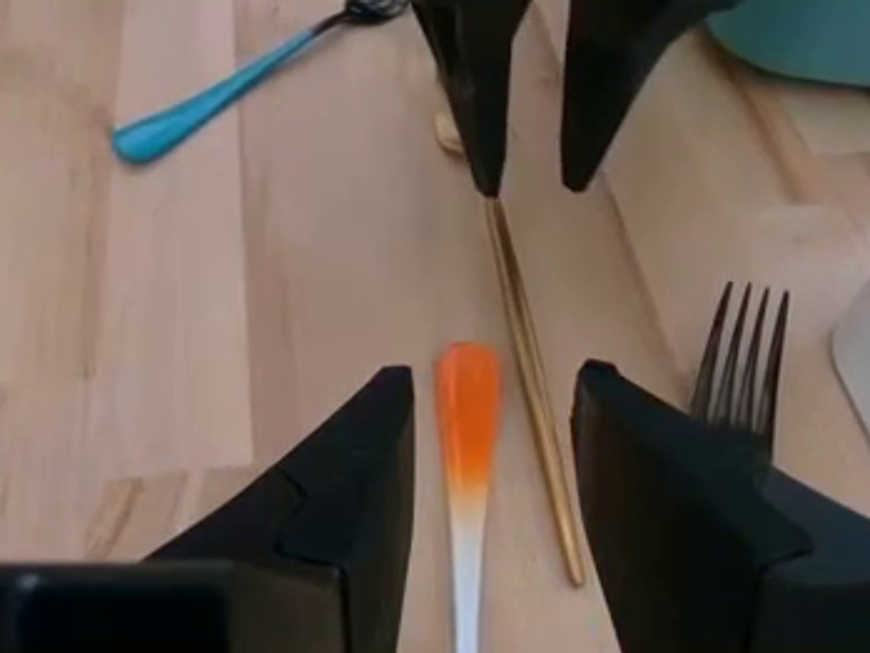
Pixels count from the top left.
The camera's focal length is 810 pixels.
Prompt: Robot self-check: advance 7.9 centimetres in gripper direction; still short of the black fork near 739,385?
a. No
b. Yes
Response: b.

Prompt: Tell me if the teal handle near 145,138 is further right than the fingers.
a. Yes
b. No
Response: b.

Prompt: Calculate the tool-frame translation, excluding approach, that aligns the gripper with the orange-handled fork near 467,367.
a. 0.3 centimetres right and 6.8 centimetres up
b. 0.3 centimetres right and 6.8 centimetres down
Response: b.

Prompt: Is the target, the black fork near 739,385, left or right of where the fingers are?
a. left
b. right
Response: b.

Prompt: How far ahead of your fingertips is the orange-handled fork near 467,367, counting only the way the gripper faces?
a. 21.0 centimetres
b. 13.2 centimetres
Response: b.

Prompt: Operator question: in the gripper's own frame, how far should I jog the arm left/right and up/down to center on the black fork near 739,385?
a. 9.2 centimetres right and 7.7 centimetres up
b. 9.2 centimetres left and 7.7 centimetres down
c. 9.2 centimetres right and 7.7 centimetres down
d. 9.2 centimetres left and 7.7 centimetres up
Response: c.

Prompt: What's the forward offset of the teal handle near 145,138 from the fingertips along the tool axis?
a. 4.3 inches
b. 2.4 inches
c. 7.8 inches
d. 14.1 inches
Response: c.

